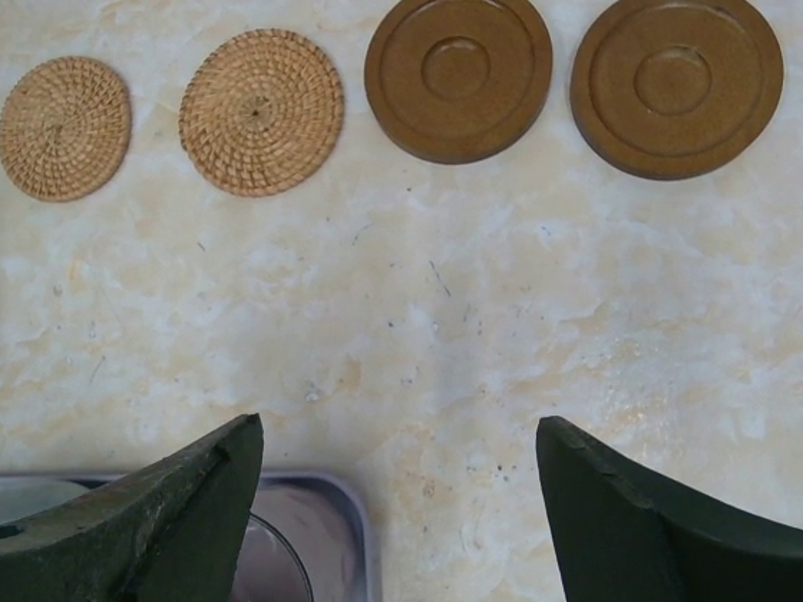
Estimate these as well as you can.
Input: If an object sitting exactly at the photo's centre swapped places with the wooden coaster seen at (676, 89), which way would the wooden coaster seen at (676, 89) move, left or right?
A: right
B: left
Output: B
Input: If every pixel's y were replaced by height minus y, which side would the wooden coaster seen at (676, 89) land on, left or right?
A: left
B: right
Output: B
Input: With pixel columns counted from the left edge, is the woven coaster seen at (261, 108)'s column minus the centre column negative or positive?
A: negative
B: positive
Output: A
